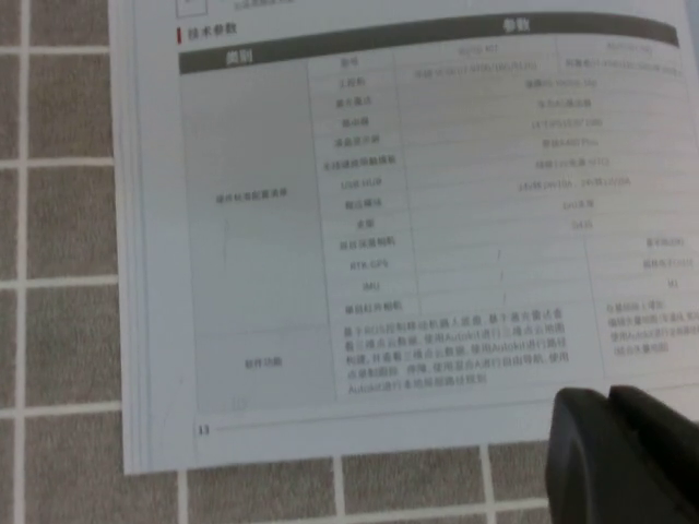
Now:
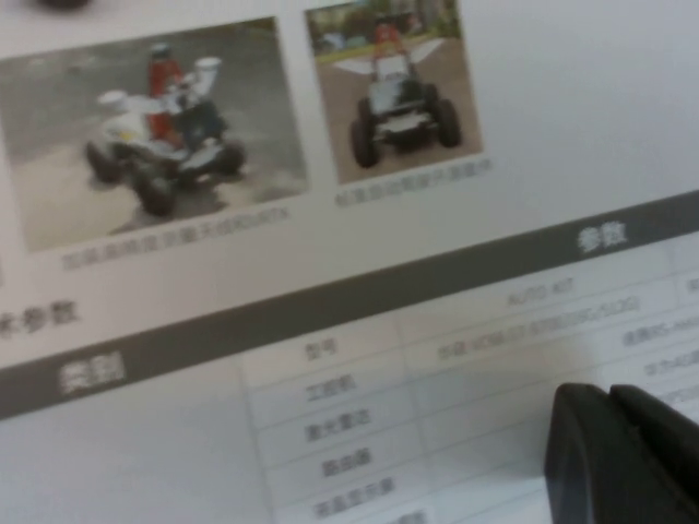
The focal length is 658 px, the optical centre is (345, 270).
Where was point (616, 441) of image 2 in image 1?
on the gripper
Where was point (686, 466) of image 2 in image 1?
on the gripper
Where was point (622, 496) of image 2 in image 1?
on the gripper
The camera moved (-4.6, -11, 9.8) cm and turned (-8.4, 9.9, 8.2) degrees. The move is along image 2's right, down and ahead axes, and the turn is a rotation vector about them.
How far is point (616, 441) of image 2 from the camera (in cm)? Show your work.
Same point in image 1: it moves with the camera, so can't triangulate
Depth by eye ≈ 9.0 cm
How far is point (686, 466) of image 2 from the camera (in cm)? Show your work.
Same point in image 1: it moves with the camera, so can't triangulate
Depth by eye ≈ 8.7 cm
